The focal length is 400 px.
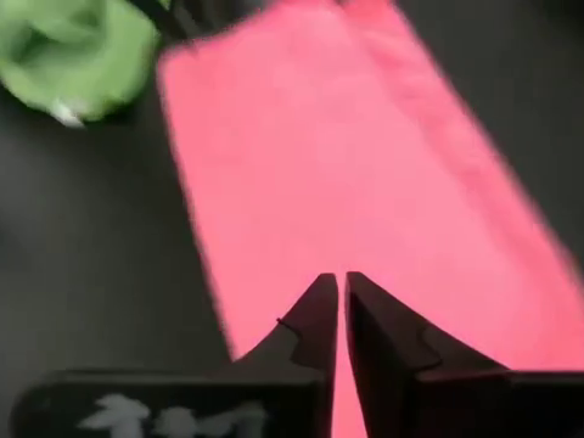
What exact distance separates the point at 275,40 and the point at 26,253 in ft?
0.733

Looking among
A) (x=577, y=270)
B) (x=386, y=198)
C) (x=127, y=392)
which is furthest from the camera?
(x=386, y=198)

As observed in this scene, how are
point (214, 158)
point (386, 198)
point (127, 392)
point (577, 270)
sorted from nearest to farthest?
point (127, 392), point (577, 270), point (386, 198), point (214, 158)

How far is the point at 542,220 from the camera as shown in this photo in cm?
17.8

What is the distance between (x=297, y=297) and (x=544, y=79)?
0.173 metres

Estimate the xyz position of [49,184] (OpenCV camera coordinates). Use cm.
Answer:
(-17.5, -2.5, 28.7)

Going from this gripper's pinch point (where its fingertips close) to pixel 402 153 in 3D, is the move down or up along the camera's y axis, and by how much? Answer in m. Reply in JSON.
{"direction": "up", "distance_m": 0.054}

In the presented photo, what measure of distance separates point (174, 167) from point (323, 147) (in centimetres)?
9.9

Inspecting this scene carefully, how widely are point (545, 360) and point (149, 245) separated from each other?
8.34 inches

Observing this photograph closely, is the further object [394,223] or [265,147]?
[265,147]

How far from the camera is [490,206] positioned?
188 mm

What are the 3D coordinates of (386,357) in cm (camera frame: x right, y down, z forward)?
(1.6, 2.4, 6.8)

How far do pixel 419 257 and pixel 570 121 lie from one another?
10.2 centimetres

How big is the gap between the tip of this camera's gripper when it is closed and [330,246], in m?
0.096

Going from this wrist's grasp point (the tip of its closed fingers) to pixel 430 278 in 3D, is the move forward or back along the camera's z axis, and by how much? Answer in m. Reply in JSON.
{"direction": "forward", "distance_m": 0.075}

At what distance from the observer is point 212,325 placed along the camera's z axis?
208mm

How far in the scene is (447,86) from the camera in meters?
0.220

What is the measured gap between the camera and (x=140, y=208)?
9.97 inches

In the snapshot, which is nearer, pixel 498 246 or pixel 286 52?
pixel 498 246

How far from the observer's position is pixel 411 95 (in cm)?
22.5

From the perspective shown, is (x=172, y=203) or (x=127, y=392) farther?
(x=172, y=203)

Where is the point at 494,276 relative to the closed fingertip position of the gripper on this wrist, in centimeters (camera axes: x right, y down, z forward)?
(7.9, 0.7, 6.6)

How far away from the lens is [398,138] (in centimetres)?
21.7

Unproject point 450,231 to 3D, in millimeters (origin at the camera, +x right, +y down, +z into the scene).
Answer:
(77, 6, 189)

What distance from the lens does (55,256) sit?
26.0cm

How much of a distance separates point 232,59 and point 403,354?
0.262 meters

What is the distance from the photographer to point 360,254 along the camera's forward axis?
7.79 inches
